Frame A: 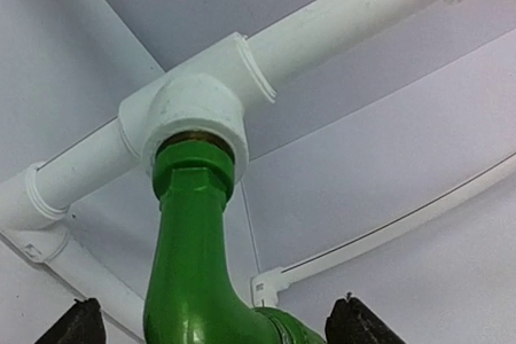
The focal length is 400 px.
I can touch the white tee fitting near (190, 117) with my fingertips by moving 11 mm to the left, 31 mm up and 56 mm forward.
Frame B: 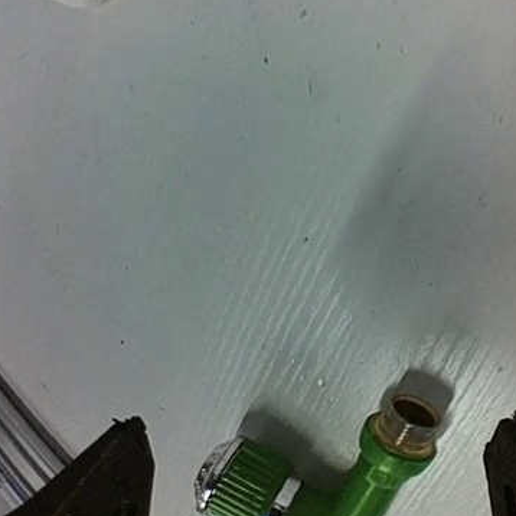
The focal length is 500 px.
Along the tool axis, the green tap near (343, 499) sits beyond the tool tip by 33 mm.
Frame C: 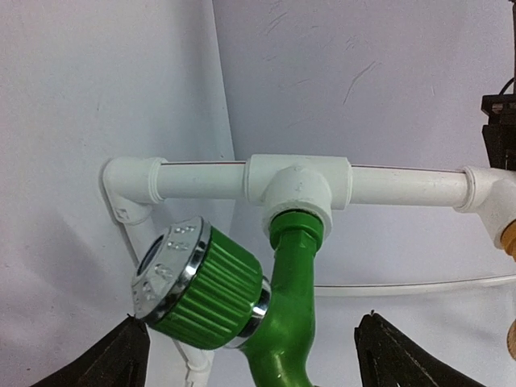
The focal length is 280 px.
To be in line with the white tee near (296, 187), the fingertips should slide 22 mm to the right.
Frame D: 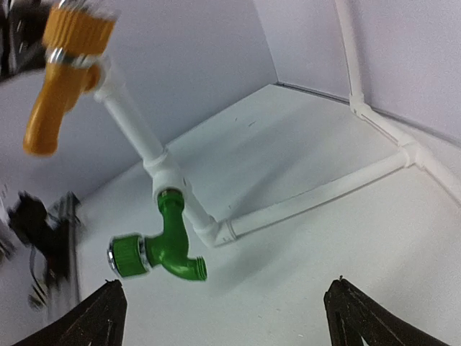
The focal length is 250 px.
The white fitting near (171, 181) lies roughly 185 mm from the fingertips.
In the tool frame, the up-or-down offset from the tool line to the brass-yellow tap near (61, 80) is 85 mm up.
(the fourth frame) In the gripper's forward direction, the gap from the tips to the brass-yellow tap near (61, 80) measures 55 mm.
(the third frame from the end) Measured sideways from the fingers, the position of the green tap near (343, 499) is 7 mm to the right.
